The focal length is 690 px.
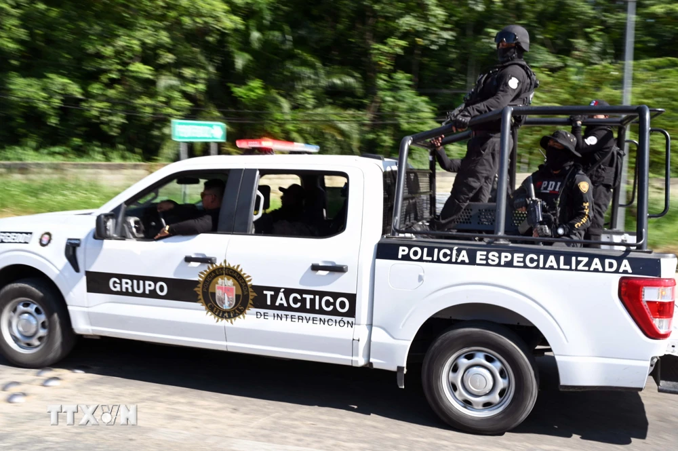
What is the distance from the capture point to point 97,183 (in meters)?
13.5

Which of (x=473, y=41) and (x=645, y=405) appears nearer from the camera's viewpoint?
(x=645, y=405)

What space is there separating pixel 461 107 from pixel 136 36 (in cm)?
1160

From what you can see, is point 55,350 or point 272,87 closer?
point 55,350

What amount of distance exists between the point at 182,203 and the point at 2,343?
179 cm

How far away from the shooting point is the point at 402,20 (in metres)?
14.4

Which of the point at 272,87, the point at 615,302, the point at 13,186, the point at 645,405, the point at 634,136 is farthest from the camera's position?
the point at 272,87

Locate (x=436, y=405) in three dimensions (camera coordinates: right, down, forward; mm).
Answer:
(618, 1142, 4395)

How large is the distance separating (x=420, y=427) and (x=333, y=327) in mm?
851

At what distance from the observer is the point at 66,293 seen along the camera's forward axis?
5.21 metres

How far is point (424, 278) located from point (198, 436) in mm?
1684

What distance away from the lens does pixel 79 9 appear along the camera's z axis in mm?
15703

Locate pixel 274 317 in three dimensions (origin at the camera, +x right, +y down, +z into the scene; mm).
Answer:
(-430, 619, 4641)

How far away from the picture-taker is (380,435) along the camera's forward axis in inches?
170

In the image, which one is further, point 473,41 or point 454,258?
point 473,41

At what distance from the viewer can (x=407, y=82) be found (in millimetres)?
14336

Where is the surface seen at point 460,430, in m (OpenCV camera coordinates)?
(0.77, 1.31, 4.41)

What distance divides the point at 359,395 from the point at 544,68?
34.1ft

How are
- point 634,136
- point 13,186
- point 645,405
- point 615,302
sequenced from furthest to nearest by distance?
1. point 13,186
2. point 634,136
3. point 645,405
4. point 615,302

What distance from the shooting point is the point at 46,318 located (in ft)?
17.4

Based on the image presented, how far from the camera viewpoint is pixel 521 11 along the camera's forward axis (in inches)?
579

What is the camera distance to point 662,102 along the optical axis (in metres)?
10.9

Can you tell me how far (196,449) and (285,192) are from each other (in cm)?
201
